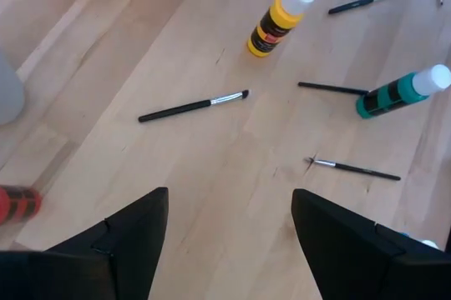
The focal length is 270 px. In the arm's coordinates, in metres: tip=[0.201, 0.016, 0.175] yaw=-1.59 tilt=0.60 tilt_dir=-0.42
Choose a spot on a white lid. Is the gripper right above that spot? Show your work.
White lid: pixel (433, 80)
Spot straight below the gripper: (169, 205)
Error right in the image ≈ 0.252 m
Error up in the image ≈ 0.124 m
Image right, in the arm's axes = (cos(yaw), sin(yaw)) = (cos(-1.59), sin(-1.59)) = (-0.019, -1.000)
Image up, in the arm's axes = (-sin(yaw), cos(yaw)) = (1.000, -0.019)
Move = error right × image right + error up × image up = 0.252 × (-0.019, -1.000) + 0.124 × (1.000, -0.019) = (0.119, -0.254) m
Goal = tip + move = (0.201, 0.016) + (0.119, -0.254) = (0.320, -0.238) m
Distance to move = √(0.119² + (-0.254)²) = 0.280 m
Lined up (within 0.02 m)? 0.280 ≥ 0.02, so no
